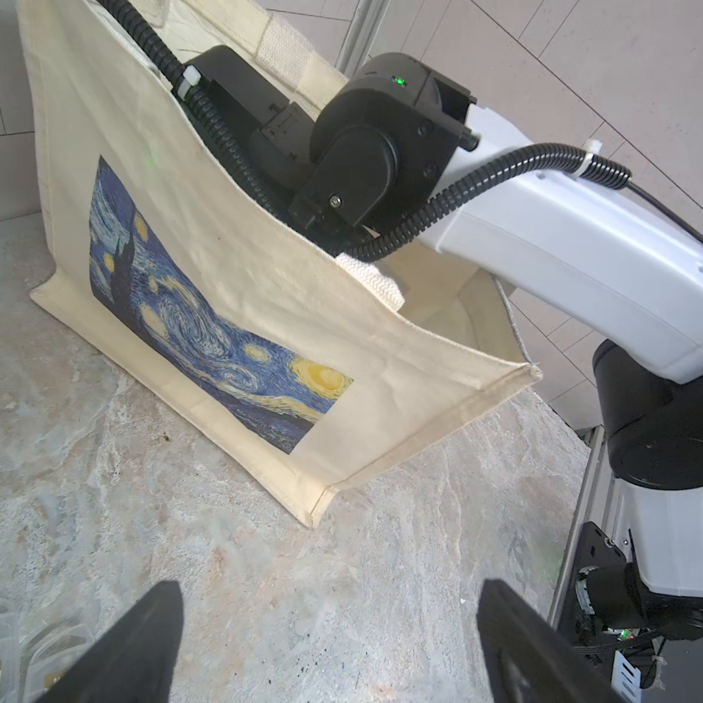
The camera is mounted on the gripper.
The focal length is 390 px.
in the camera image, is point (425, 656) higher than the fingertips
no
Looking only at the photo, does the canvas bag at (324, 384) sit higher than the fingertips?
yes
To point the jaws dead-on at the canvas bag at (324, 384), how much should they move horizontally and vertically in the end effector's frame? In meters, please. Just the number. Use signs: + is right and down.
-0.006, 0.043
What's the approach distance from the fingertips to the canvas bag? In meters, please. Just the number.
0.174
